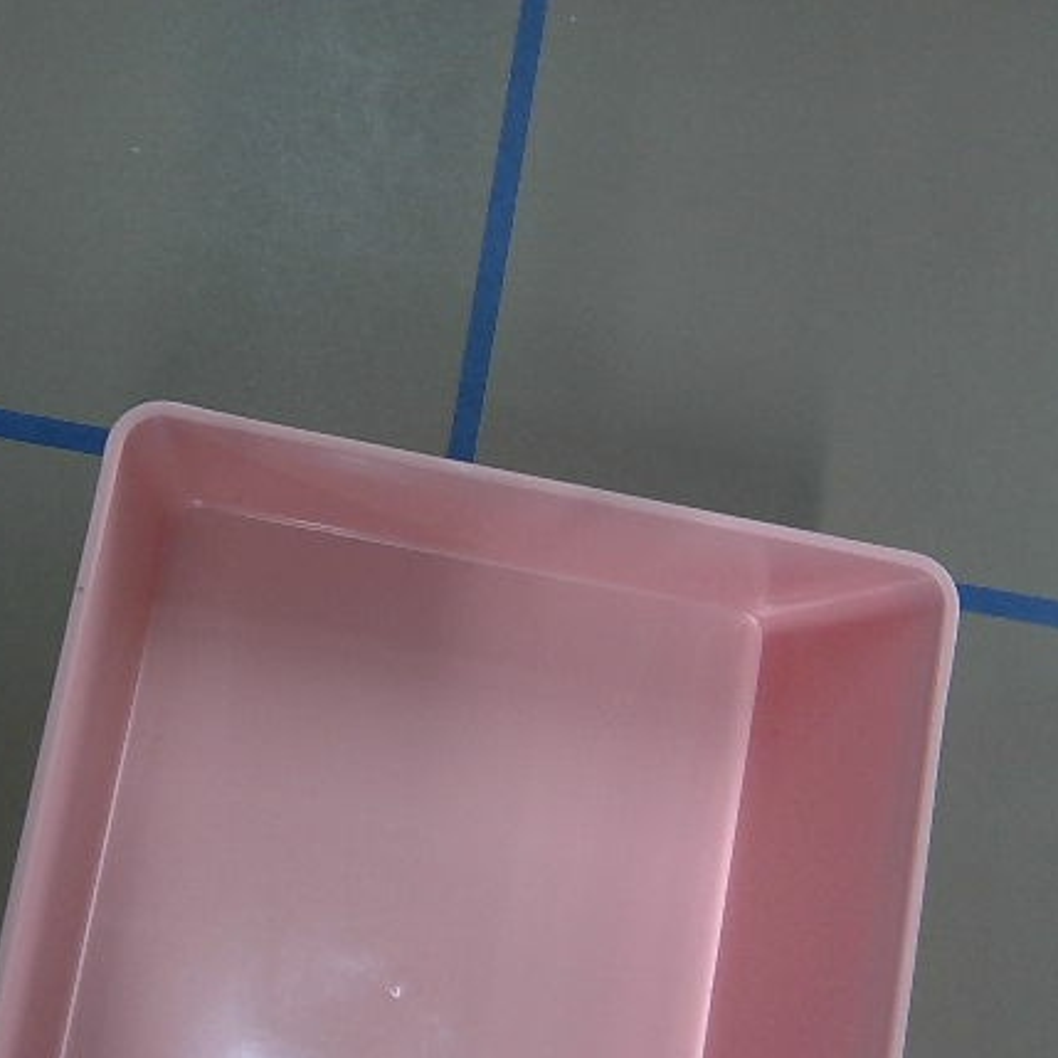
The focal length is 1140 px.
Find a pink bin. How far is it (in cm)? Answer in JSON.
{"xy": [477, 827], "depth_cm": 40.9}
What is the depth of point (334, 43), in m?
0.431
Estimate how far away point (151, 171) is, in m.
0.420
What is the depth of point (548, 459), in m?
0.425
